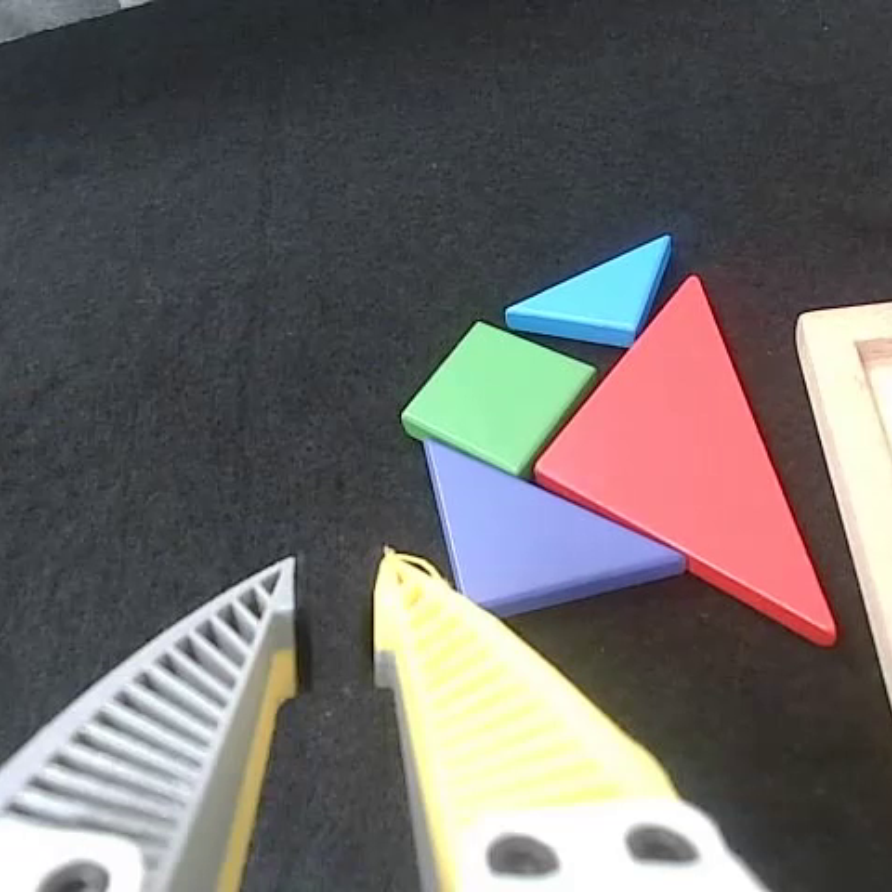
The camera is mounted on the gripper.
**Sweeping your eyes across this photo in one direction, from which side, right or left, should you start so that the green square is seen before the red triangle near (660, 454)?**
left

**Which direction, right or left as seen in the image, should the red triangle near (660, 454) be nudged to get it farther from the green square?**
right

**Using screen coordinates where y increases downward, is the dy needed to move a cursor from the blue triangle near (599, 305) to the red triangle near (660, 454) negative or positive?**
positive

